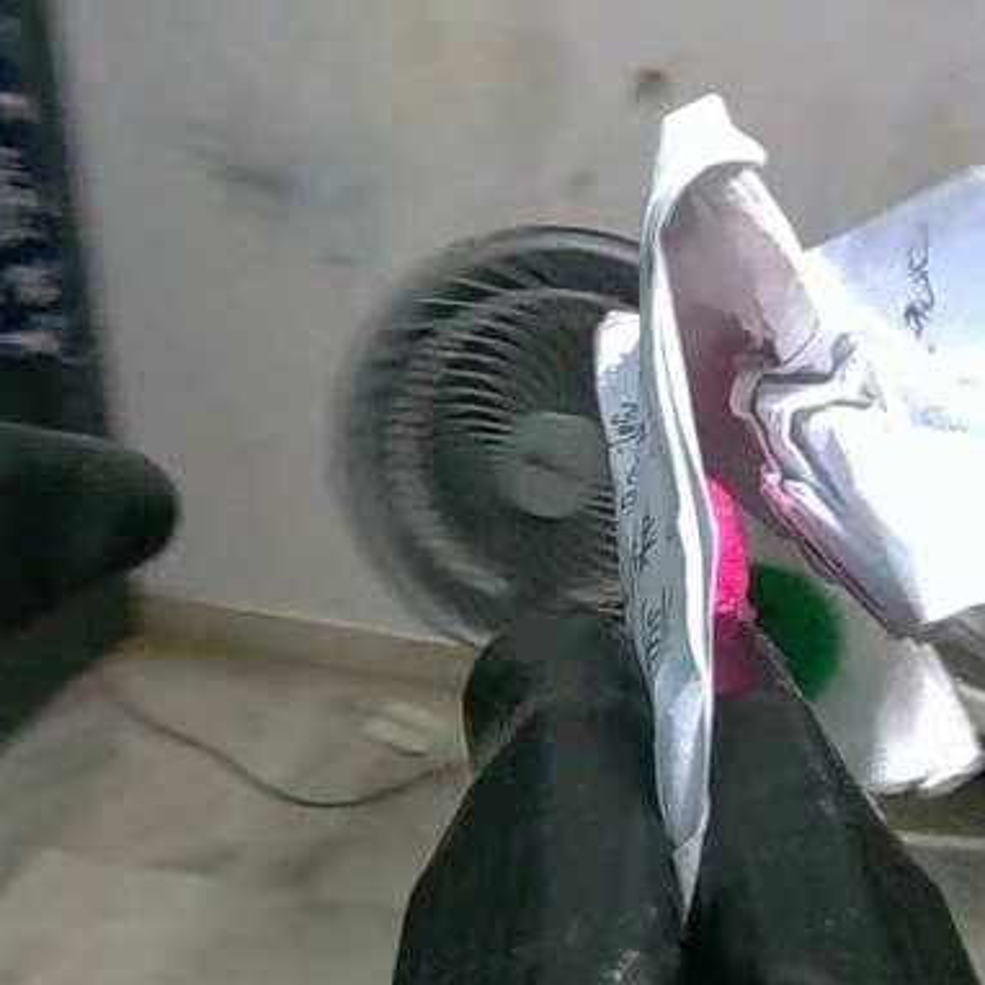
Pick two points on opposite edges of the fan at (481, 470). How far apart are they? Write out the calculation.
Physical size ≈ 24.2 cm
Edges: (471, 643), (497, 236)
Size in the image = sqrt((497 - 471)^2 + (643 - 236)^2) = 408 px
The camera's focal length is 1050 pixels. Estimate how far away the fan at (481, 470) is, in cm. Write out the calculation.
Depth = focal length * physical size / size in the image = 1050 * 24.2 / 408 = 62.3 cm
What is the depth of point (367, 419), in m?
0.63
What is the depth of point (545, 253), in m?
0.60
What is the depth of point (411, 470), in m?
0.64
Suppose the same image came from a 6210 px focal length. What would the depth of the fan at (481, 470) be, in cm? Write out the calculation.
Depth = focal length * physical size / size in the image = 6210 * 24.2 / 408 = 368.3 cm
